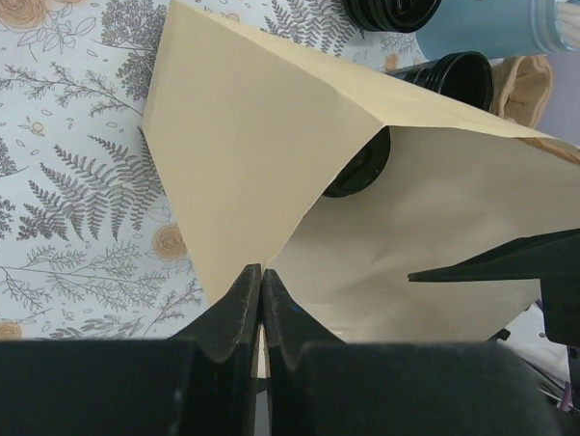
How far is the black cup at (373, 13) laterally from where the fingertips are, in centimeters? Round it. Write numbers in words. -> Right: eleven centimetres.
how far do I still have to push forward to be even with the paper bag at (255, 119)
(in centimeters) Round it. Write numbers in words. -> Seven centimetres.
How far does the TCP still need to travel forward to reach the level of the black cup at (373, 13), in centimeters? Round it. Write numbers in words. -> Thirty-two centimetres.
